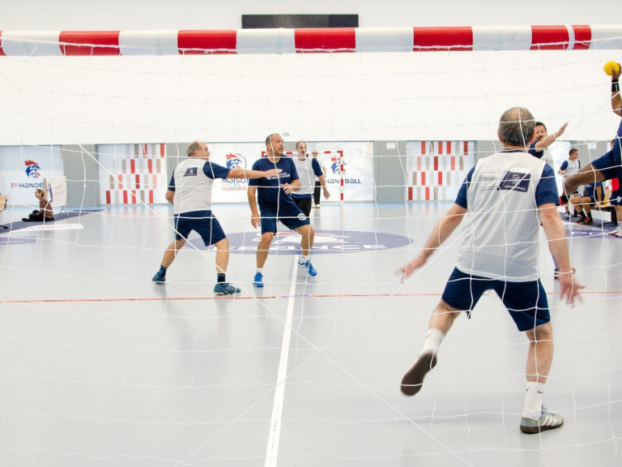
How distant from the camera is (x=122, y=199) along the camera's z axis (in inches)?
825

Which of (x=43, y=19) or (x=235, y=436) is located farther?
(x=43, y=19)

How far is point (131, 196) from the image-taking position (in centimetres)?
2067

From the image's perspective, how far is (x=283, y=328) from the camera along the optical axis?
183 inches

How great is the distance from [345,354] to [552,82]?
1743cm

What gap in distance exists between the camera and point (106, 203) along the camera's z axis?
21.4 metres

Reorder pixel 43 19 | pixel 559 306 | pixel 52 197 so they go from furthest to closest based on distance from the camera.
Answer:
pixel 43 19 → pixel 52 197 → pixel 559 306

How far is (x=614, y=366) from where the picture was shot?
371 cm

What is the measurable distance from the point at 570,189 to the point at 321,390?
2739mm

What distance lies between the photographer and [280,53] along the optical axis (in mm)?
2682

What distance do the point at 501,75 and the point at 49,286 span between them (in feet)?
53.0

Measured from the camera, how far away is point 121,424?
9.81 ft

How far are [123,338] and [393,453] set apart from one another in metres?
2.70

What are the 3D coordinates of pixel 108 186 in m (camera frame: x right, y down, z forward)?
(-7.69, -1.78, 21.00)

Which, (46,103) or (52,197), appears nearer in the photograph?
(52,197)

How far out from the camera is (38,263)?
812cm

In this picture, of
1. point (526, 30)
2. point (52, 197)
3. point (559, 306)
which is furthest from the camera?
point (52, 197)

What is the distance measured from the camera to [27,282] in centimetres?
687

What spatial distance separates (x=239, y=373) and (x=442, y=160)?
17379 mm

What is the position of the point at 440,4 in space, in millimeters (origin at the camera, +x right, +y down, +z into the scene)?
(4395, -7774, 18446)

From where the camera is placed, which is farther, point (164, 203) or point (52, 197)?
point (164, 203)

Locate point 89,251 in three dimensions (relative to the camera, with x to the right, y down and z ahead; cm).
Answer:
(-376, 31, 936)

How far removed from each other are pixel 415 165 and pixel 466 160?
195 cm
